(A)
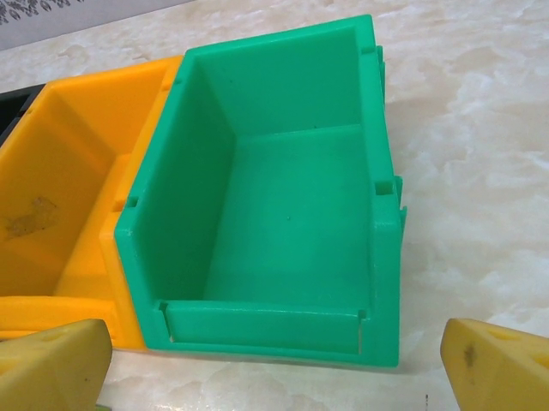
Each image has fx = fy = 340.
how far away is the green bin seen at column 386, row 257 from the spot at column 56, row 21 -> 23.9 inches.
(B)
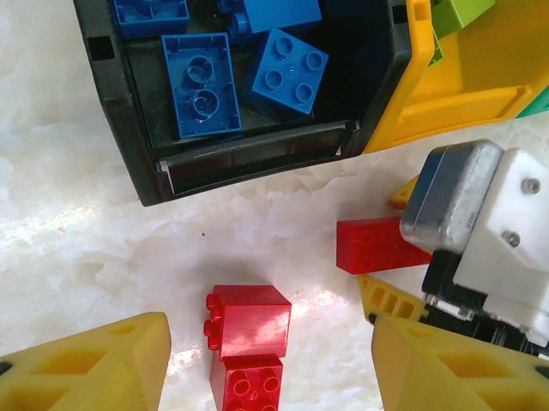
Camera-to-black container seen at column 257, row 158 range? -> 6.6 inches.
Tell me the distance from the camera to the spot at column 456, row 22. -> 7.8 inches.
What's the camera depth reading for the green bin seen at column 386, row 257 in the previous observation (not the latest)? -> 4.9 inches.
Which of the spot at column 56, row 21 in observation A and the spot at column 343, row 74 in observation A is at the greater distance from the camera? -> The spot at column 56, row 21 in observation A.
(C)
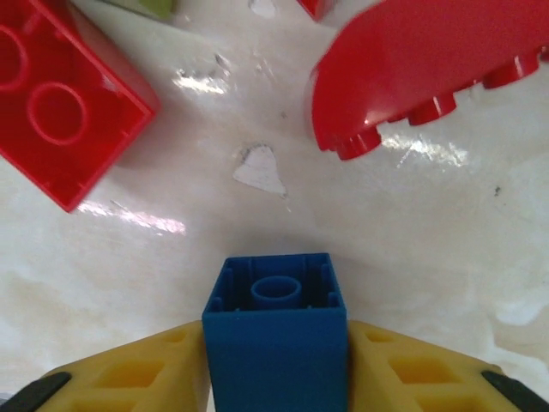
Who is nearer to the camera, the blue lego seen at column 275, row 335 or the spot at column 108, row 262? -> The blue lego seen at column 275, row 335.
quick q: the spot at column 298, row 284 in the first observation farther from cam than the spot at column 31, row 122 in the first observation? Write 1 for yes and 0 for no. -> 0
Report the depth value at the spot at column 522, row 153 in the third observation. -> 3.6 inches.
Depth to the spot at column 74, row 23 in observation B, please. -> 6.5 inches.
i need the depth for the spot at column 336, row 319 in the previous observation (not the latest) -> 9.2 inches.
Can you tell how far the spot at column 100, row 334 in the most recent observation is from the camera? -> 4.4 inches.
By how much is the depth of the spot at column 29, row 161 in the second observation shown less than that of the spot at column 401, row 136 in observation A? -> 2.8 inches.
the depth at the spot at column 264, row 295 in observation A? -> 7.8 inches.
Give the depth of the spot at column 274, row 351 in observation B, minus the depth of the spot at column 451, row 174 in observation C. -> 3.7 inches.
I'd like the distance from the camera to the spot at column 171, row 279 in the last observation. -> 4.1 inches.
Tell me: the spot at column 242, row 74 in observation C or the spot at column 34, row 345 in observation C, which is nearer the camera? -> The spot at column 242, row 74 in observation C.
